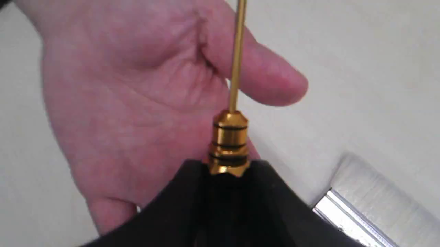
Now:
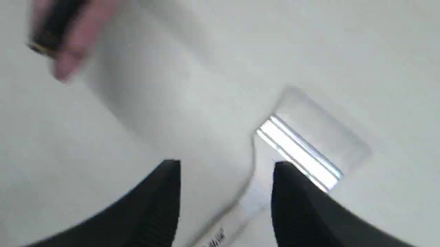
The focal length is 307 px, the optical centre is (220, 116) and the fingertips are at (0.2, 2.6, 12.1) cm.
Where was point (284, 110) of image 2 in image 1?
[343, 184]
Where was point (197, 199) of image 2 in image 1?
out of view
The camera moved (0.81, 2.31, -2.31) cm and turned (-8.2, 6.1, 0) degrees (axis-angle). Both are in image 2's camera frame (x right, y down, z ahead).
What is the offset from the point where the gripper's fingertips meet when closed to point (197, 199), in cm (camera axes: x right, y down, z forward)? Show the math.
Same point in image 1: out of view, so can't triangulate
Estimated depth ≈ 31.6 cm
Right of the camera = (x - centre x) * depth / focal length = (197 - 220) * 31.6 / 307 = -2.4 cm
Down from the camera = (y - centre y) * depth / focal length = (199 - 116) * 31.6 / 307 = 8.5 cm
Offset = (right, down, depth) - fingertips = (-2.4, 8.5, 31.6) - (0.2, 2.6, 12.1) = (-2.6, 5.9, 19.5) cm
Is that point where the fingertips would close? no
